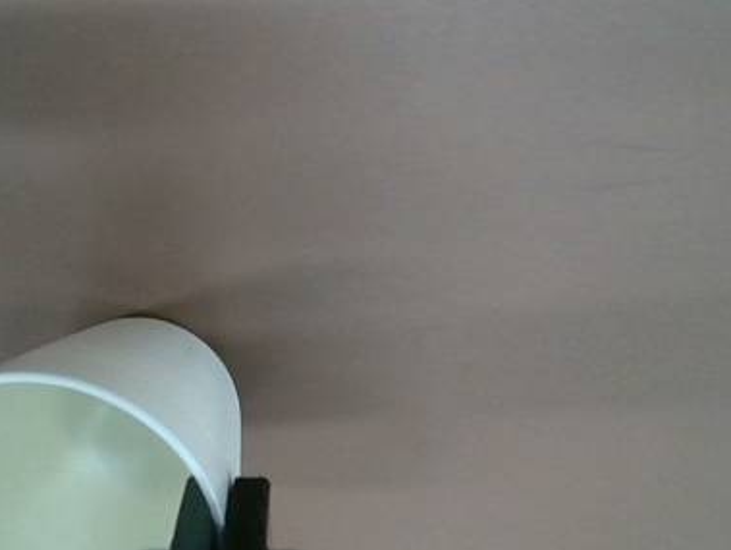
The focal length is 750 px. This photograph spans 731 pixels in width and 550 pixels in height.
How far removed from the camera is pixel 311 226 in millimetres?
196

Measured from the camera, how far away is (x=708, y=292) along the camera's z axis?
22.2cm

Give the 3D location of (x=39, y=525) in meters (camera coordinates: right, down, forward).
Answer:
(-0.082, 0.064, 0.183)

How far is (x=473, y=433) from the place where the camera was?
0.752 feet

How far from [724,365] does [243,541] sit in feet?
0.53

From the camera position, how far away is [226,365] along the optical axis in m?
0.21

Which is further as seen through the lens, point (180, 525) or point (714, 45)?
point (714, 45)

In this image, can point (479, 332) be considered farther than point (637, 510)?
No

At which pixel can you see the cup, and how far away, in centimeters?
[41,481], 19.0 centimeters

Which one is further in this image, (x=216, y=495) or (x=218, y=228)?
(x=218, y=228)

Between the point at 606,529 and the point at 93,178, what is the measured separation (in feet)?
0.63

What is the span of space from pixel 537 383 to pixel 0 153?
0.16 meters

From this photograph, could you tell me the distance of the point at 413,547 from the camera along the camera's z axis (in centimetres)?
24.3

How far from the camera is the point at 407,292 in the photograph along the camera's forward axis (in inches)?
8.19

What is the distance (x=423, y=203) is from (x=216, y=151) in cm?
5.5

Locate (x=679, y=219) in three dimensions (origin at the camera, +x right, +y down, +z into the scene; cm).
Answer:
(8.4, -1.5, 21.1)

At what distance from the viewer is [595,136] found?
199 millimetres

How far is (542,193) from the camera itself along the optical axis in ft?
0.67
